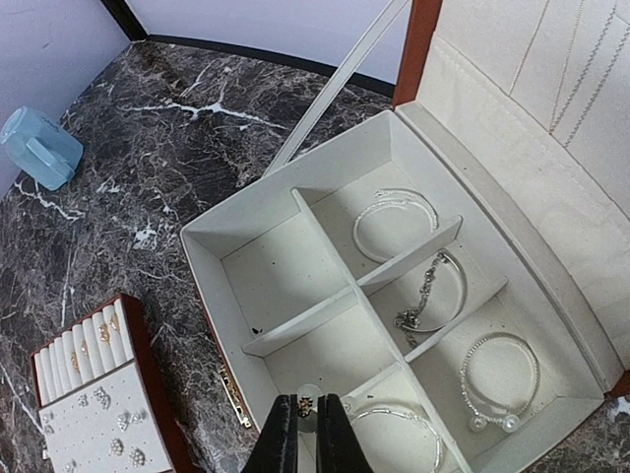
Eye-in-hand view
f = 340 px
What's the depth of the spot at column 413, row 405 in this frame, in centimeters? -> The spot at column 413, row 405 sits about 18.8 centimeters away.
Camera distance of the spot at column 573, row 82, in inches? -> That's 4.2 inches.
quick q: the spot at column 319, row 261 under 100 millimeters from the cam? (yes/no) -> no
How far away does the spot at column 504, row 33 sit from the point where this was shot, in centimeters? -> The spot at column 504, row 33 sits about 12.7 centimeters away.
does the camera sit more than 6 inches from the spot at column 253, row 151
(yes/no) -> yes
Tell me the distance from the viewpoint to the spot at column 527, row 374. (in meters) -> That's 0.175 meters.
